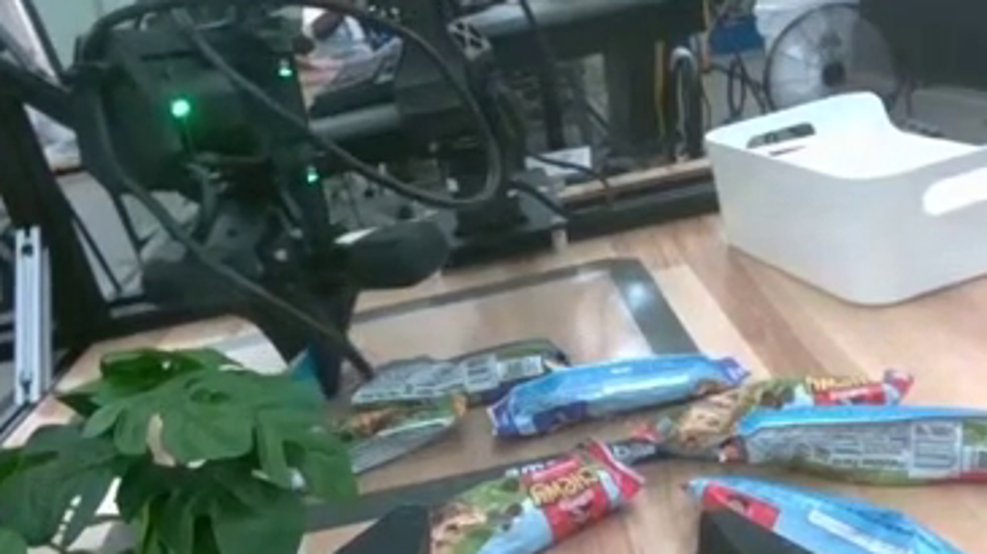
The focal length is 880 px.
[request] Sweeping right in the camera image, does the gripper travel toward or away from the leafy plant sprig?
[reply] Away from.
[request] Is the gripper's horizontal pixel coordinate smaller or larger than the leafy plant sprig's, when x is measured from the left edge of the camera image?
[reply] Larger.
